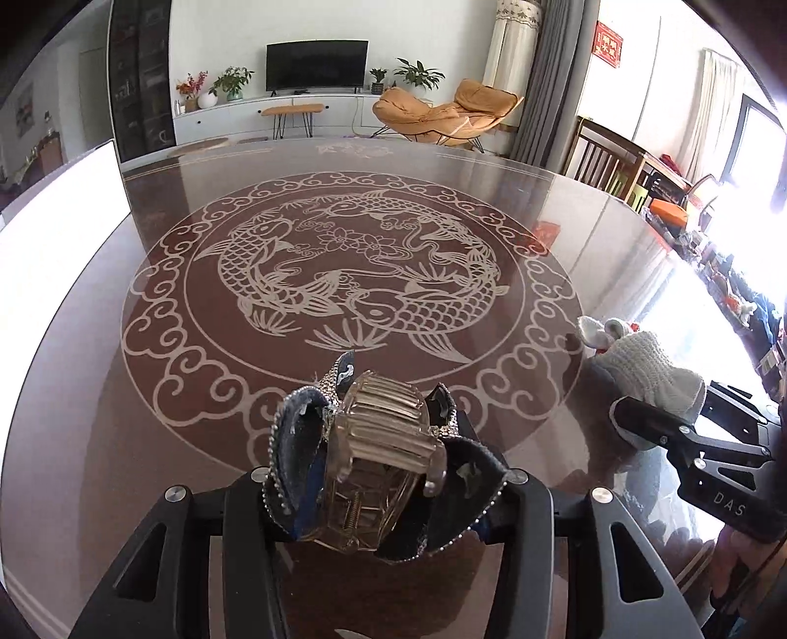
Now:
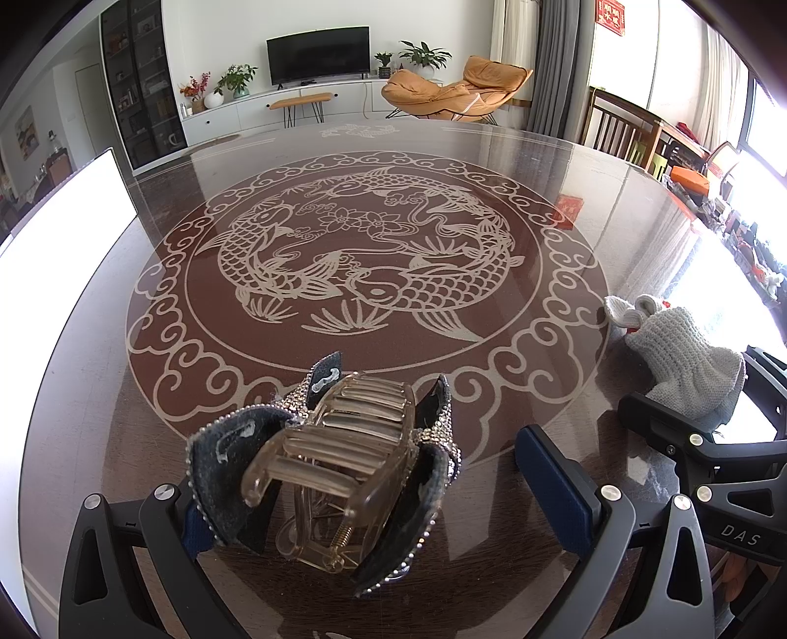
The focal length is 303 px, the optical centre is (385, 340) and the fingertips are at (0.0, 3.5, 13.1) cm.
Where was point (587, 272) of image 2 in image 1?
[565, 302]
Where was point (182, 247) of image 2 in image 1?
[180, 251]
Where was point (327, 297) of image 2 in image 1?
[328, 314]
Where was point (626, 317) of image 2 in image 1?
[596, 338]
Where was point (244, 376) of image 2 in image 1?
[249, 385]
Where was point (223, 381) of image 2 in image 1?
[227, 389]
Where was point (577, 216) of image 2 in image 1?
[554, 242]
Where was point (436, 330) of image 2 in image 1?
[430, 351]
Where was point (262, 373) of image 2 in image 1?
[268, 384]
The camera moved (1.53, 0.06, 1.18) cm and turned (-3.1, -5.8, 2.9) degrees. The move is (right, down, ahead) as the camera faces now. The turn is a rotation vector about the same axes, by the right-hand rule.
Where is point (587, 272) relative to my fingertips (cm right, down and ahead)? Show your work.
Match in image 1: (565, 302)
Lens distortion: too large to triangulate
Depth by eye ~ 17.4 cm
Right of the camera ~ 14.1 cm
Down from the camera ~ -4.8 cm
From the fingertips = (right, down, depth) - fingertips = (14.1, -4.8, 17.4) - (0.0, 3.5, 13.1) = (14.1, -8.3, 4.3) cm
Is that point where the fingertips would close? no
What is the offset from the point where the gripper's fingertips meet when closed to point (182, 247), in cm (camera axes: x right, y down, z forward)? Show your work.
Match in image 1: (180, 251)
Lens distortion: significant, but it mostly cancels in the depth
Corrected for the turn = (180, 251) rotated by (3.1, 5.8, -2.9) degrees = (215, 248)
Parallax in x = 215 - 182 = 33 px
Pixels from centre = 215 - 385 = -170 px
Depth = (focal length * move right - pixels from centre * move ahead) / parallax = (303 * 1.53 - (-170) * 1.18) / 33 = (463.59 - (-200.6)) / 33 = 664.19 / 33 = 20.1 cm
Right of the camera ~ -16.7 cm
Down from the camera ~ -7.8 cm
From the fingertips = (right, down, depth) - fingertips = (-16.7, -7.8, 20.1) - (0.0, 3.5, 13.1) = (-16.7, -11.3, 7.0) cm
Is that point where the fingertips would close? no
